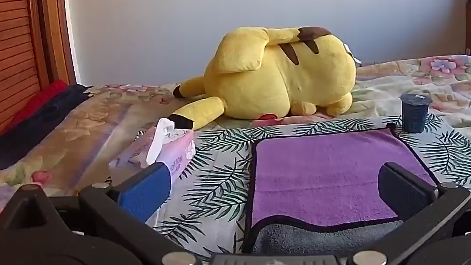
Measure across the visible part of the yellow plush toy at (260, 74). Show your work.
True size ~ 21.7 cm
Edge pixels: (256, 27), (264, 115)
Apparent size = sqrt((264 - 256)**2 + (115 - 27)**2) = 88 px
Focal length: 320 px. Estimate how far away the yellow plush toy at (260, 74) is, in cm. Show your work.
Distance = focal length * true size / apparent size = 320 * 21.7 / 88 = 78.9 cm
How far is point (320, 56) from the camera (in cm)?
79.4
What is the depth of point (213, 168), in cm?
53.7
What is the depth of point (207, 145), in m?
0.61
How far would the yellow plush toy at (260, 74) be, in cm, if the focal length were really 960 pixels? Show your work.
Distance = focal length * true size / apparent size = 960 * 21.7 / 88 = 236.7 cm
